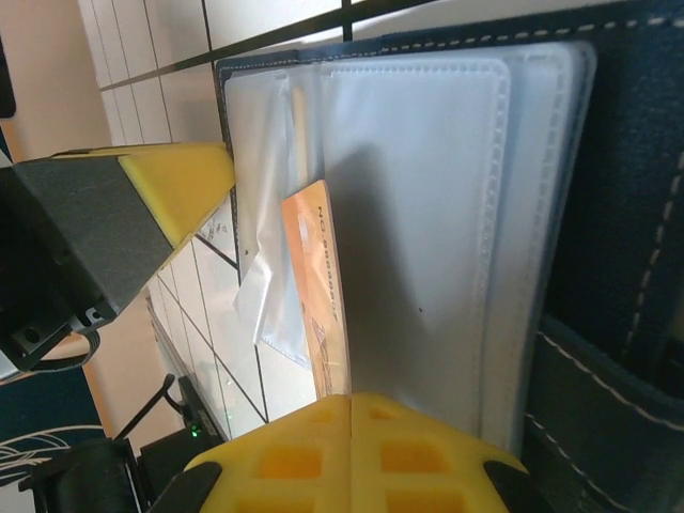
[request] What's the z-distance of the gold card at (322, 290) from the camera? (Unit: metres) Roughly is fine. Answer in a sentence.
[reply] The distance from the camera to the gold card at (322, 290) is 0.10 m.
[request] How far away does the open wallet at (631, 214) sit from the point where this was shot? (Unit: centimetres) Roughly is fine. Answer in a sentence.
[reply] The open wallet at (631, 214) appears at a camera distance of 6 cm.
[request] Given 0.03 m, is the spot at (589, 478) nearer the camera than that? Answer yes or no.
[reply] No
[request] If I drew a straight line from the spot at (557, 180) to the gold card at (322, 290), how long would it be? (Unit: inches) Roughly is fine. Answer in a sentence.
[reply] The estimated distance from the gold card at (322, 290) to the spot at (557, 180) is 2 in.
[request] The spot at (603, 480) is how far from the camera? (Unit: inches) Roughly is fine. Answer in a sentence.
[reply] The spot at (603, 480) sits 3 in from the camera.
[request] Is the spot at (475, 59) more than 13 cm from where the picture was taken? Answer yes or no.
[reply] No
